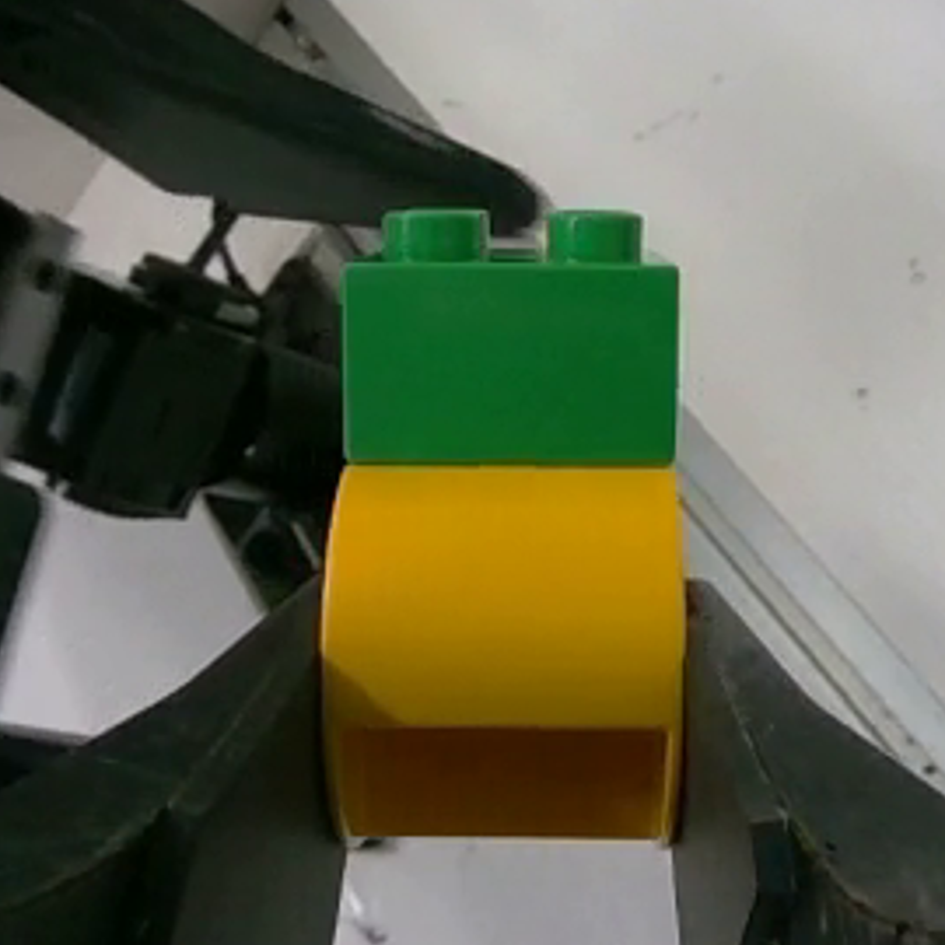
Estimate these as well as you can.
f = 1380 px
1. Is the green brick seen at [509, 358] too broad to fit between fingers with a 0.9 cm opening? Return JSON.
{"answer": true}
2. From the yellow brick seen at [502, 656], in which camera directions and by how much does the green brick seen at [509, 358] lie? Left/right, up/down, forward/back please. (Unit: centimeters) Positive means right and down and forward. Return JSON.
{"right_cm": 0.0, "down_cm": -2.7, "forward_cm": 1.1}
